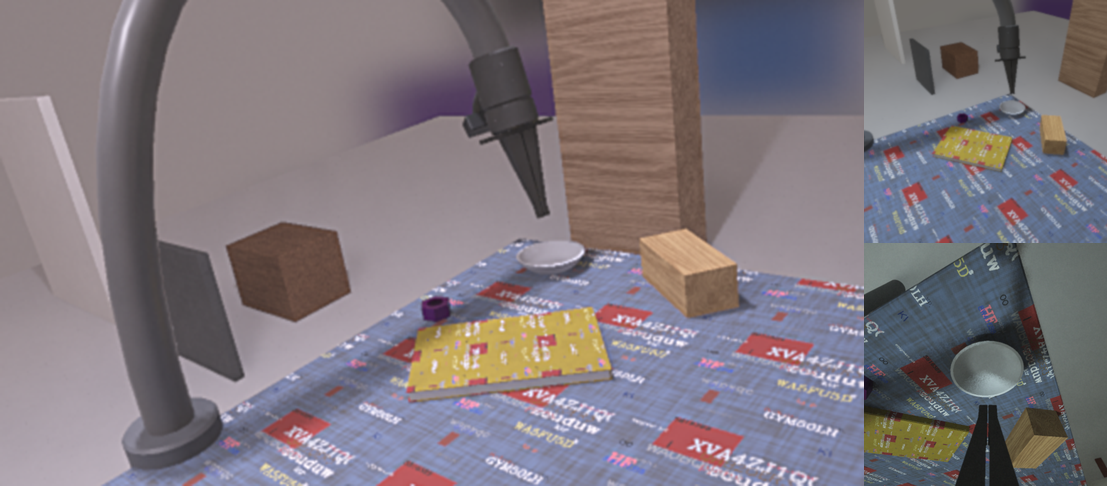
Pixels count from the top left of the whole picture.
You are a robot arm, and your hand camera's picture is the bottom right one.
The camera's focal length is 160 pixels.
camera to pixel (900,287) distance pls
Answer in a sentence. Seen from the camera, pixel (900,287) lies at a depth of 897 millimetres.
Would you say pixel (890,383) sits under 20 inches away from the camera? Yes
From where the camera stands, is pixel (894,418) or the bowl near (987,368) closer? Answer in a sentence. Looking at pixel (894,418) and the bowl near (987,368), what sits nearer the lens is the bowl near (987,368).
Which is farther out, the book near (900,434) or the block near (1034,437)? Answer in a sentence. Between the block near (1034,437) and the book near (900,434), the one that lies farther from the camera is the book.
